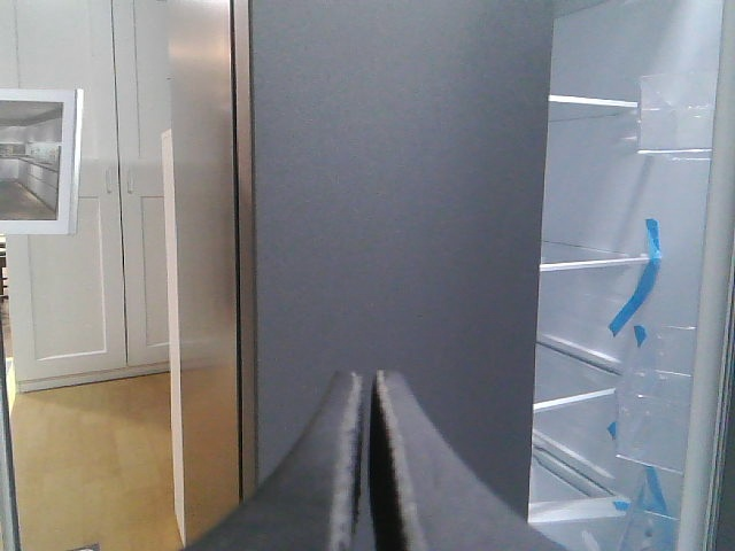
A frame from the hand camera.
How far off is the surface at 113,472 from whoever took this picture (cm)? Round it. 207cm
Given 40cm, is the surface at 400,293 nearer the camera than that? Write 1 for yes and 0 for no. 0
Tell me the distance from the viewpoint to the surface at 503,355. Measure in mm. 768mm
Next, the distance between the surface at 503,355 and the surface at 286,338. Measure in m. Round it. 0.30m
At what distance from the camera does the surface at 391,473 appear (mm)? 71mm
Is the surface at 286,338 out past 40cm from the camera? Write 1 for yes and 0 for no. 1
